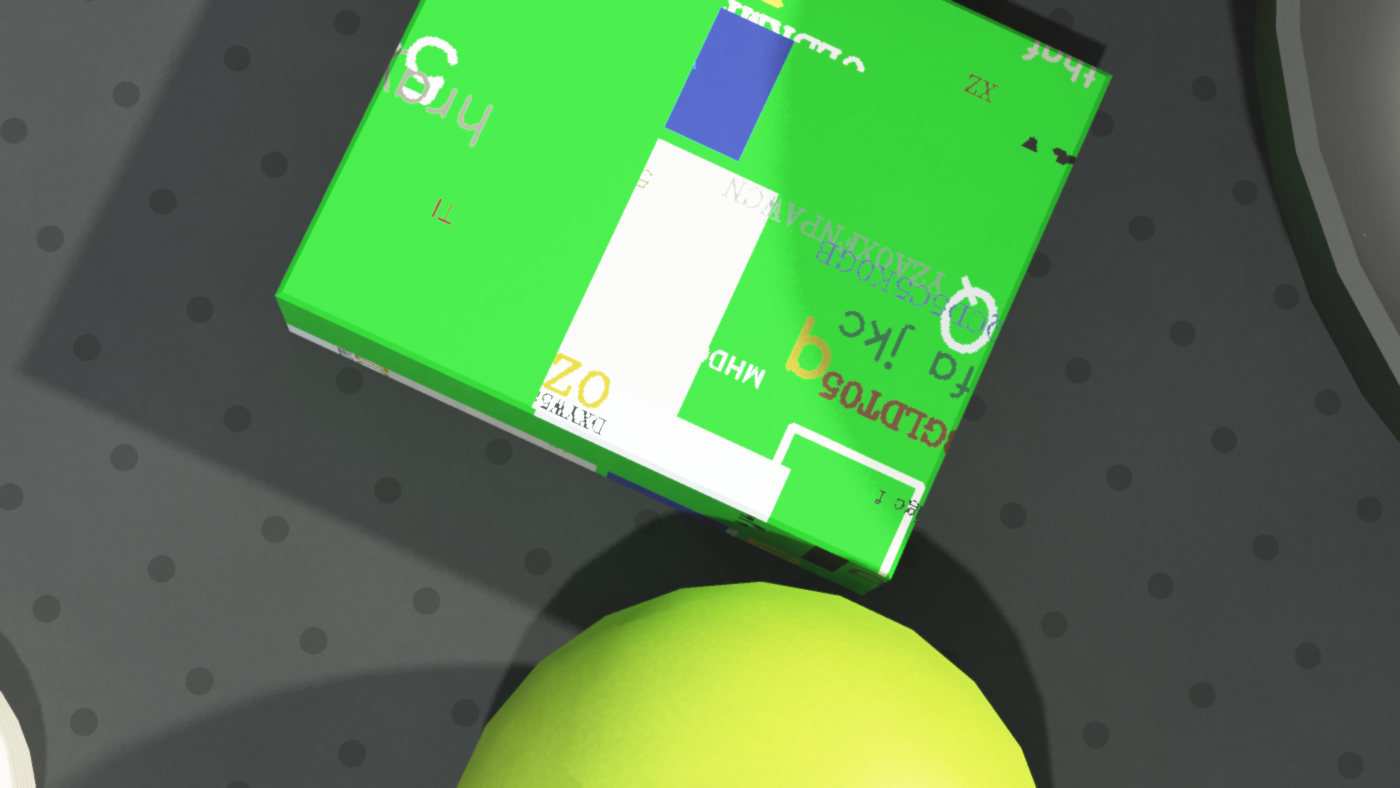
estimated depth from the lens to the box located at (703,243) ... 367 mm.
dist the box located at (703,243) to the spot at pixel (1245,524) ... 95 mm.
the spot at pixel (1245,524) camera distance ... 397 mm.
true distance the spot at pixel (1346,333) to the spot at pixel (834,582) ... 89 mm.
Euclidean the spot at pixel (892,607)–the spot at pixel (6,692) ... 128 mm.
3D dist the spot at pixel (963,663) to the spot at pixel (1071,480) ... 32 mm.
